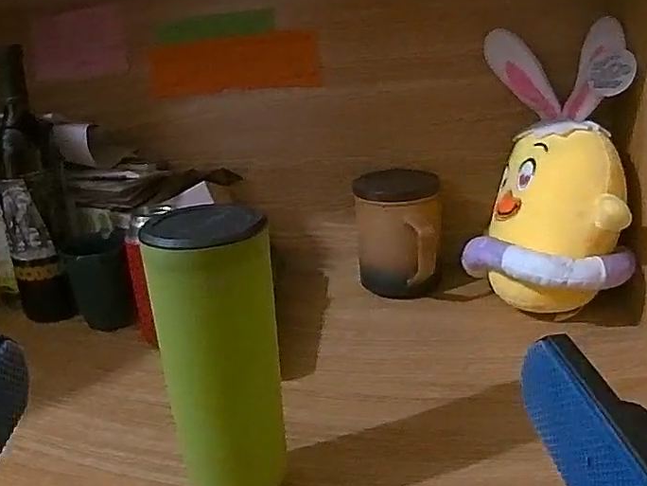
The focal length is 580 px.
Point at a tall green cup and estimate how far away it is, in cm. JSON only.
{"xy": [208, 273], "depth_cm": 26.2}
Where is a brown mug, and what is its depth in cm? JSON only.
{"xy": [397, 204], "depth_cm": 54.7}
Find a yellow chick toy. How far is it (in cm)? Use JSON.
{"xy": [550, 251], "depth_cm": 44.5}
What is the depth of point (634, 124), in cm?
46.9
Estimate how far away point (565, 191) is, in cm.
44.7
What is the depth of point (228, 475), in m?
0.291
